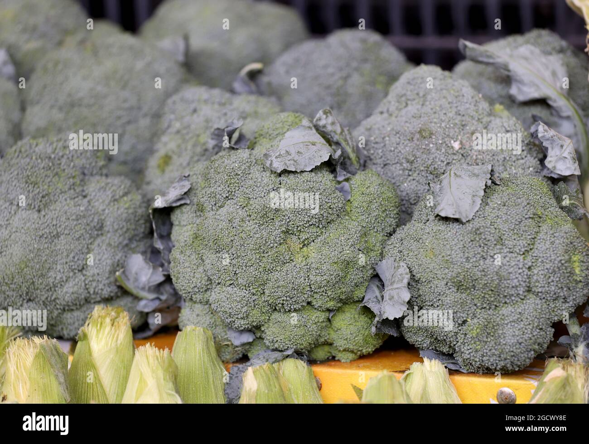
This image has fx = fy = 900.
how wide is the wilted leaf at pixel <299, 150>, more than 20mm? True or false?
true
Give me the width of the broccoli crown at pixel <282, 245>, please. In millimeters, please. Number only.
164
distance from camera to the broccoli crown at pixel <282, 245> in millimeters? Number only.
653
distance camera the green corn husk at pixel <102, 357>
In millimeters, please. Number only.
630
